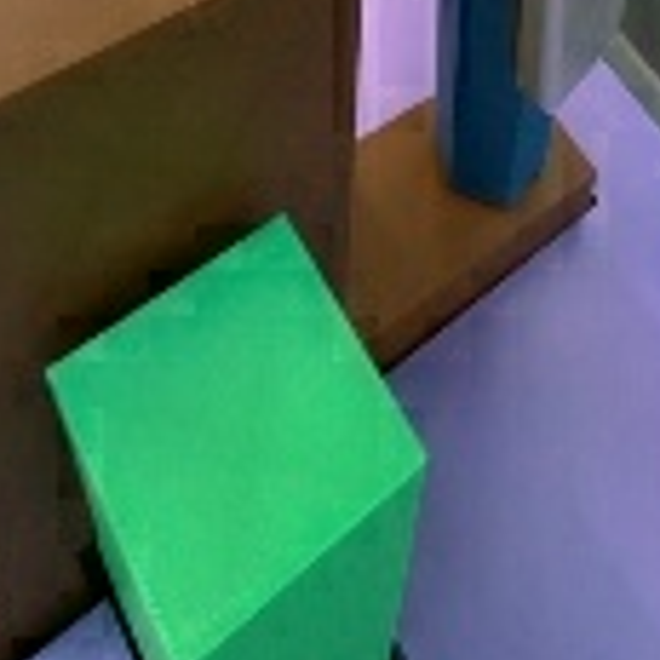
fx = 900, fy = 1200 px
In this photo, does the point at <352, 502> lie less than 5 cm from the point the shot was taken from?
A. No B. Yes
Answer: A
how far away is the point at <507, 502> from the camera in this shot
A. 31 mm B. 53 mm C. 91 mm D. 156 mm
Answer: D
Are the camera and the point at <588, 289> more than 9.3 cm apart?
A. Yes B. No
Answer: A
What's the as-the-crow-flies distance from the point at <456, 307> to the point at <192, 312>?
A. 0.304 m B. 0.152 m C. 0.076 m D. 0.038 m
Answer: C
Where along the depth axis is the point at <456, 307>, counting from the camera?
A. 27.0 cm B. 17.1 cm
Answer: B
